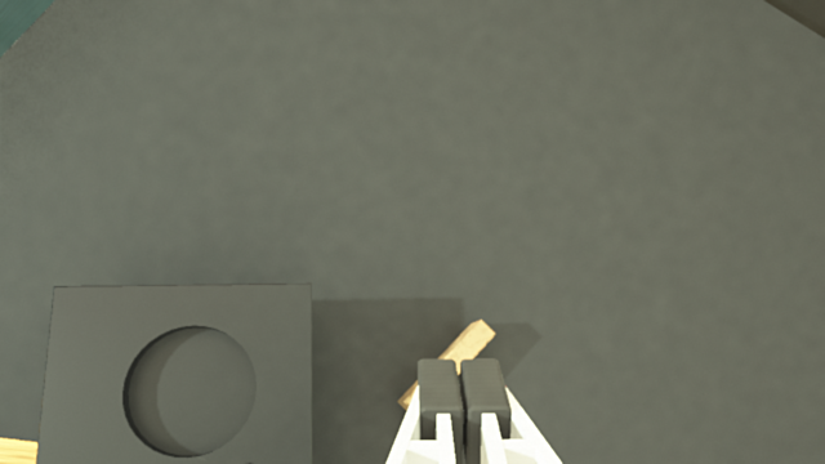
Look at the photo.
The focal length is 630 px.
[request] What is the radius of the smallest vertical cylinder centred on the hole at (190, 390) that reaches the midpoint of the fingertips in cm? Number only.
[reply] 7.1
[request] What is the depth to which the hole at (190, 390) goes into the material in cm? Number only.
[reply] 0.8
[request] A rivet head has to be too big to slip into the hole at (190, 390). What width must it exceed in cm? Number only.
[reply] 4.6
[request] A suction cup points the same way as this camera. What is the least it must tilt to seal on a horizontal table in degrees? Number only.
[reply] 17
